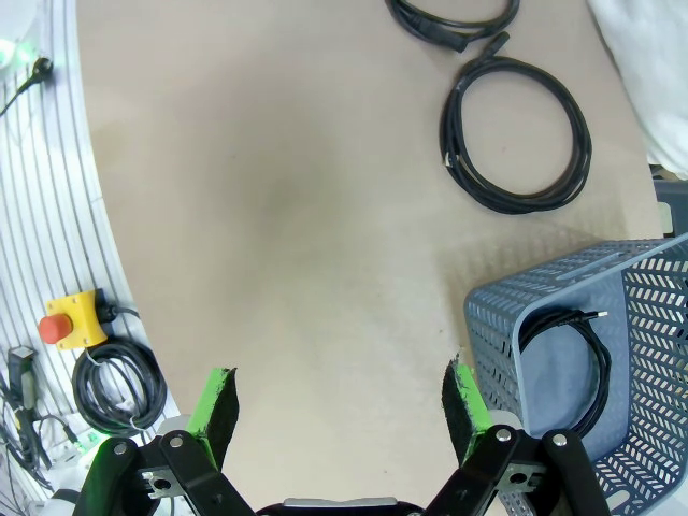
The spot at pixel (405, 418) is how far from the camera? 37.0 cm.
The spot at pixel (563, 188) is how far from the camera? 34.5 cm.
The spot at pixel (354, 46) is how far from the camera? 33.2 cm.
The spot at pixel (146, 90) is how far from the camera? 32.7 cm.
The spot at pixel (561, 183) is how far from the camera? 35.0 cm.
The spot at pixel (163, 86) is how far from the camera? 32.7 cm.
